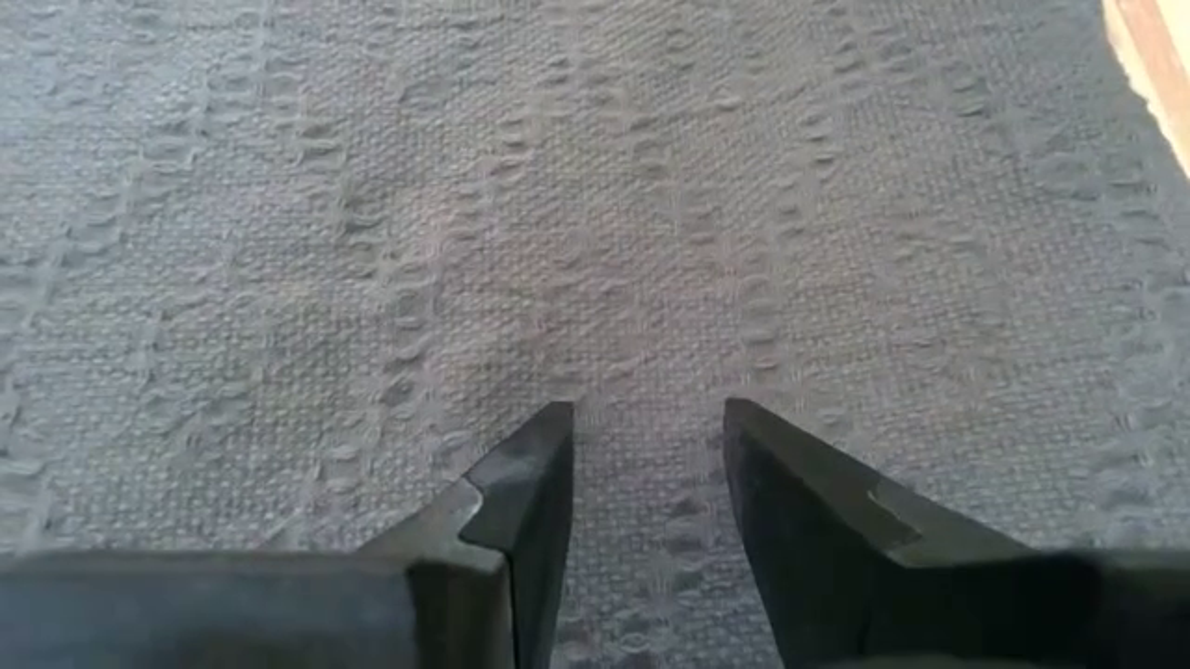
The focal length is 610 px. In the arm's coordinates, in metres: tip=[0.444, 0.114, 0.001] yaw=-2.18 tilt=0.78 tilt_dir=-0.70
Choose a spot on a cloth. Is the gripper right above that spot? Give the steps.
Cloth: at (395, 220)
Going straight down, the gripper lands at: (648, 445)
Gap right in the image ≈ -0.052 m
Gap up in the image ≈ 0.047 m
Image right, in the arm's axes = (cos(yaw), sin(yaw)) = (cos(-2.18), sin(-2.18)) = (-0.572, -0.820)
Image up, in the arm's axes = (-sin(yaw), cos(yaw)) = (0.820, -0.572)
Move = gap right · image right + gap up · image up = -0.052 · (-0.572, -0.820) + 0.047 · (0.820, -0.572) = (0.068, 0.016) m
Goal = tip + move = (0.444, 0.114) + (0.068, 0.016) = (0.512, 0.130) m
Distance to move = √(0.068² + 0.016²) = 0.070 m
Lined up (within 0.02 m)? 0.070 ≥ 0.02, so no
